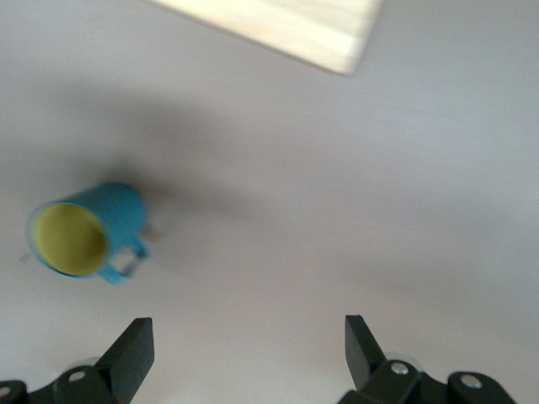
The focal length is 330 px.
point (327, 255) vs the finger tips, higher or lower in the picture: higher
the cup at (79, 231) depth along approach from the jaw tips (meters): 0.192
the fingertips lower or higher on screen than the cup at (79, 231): lower
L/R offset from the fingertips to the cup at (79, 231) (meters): 0.196 to the left
